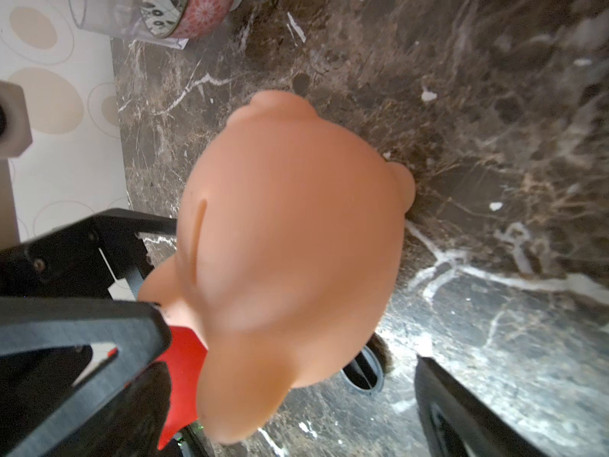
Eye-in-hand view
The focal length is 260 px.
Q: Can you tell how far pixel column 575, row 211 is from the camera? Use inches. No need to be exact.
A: 4 in
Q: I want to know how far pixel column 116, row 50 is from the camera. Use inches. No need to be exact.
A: 17 in
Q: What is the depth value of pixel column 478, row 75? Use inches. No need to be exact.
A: 4 in
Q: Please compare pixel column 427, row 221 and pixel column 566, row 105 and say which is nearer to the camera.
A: pixel column 566, row 105
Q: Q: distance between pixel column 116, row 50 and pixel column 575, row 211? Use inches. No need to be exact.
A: 24 in
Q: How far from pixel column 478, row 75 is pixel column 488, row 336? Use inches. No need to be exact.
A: 4 in
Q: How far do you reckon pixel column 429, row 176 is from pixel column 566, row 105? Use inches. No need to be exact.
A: 2 in
